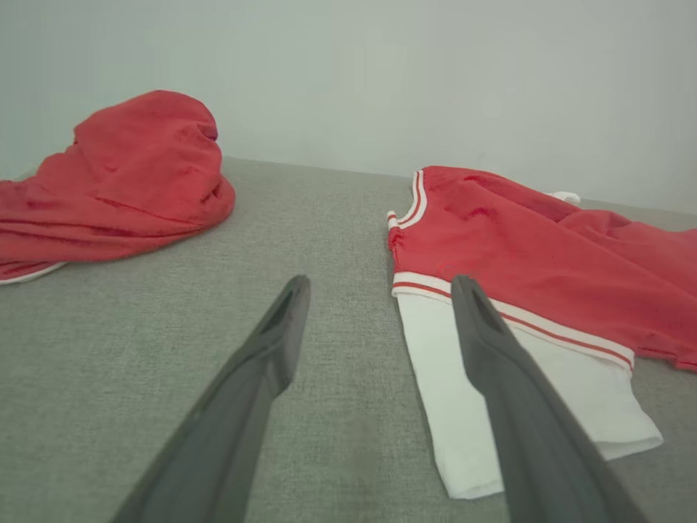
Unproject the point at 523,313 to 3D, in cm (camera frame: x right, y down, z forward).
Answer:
(12.2, 3.6, 23.4)

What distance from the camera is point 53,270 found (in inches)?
9.65

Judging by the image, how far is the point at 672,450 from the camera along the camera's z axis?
0.561ft

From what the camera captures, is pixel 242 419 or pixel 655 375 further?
pixel 655 375

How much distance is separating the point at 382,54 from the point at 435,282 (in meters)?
0.455

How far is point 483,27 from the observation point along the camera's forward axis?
528 millimetres

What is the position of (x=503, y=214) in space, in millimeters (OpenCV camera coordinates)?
(144, -44, 318)

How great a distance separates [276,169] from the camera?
430 millimetres

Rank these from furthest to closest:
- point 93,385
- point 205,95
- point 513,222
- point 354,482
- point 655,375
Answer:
point 205,95 → point 513,222 → point 655,375 → point 93,385 → point 354,482

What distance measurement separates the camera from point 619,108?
1.905 feet

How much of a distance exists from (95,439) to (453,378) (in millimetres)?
179

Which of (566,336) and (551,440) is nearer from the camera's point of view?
(551,440)

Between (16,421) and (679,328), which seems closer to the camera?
(16,421)

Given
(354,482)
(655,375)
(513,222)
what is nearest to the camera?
(354,482)

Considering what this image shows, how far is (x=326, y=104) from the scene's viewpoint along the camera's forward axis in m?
0.586

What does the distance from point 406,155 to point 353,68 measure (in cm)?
16.3

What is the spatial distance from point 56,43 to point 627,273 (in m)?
0.789

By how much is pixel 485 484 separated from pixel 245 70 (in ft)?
2.009

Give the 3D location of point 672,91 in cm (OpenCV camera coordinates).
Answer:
(57.0, -30.2, 56.4)

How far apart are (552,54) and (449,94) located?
0.174 metres

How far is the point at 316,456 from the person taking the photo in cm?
16.2

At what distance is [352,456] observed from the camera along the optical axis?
163mm

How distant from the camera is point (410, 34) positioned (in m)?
0.534
